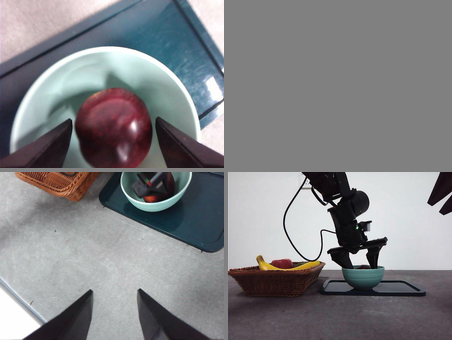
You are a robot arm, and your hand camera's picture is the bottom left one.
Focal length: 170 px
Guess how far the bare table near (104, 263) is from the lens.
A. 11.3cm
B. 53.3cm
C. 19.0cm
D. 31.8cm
D.
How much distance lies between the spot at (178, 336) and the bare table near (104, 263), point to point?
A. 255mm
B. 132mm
A.
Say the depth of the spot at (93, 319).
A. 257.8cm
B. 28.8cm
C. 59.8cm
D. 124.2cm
B.
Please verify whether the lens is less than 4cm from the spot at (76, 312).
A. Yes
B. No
B.
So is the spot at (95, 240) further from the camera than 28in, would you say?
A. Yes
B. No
B.
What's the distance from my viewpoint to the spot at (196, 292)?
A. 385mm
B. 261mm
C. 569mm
B.
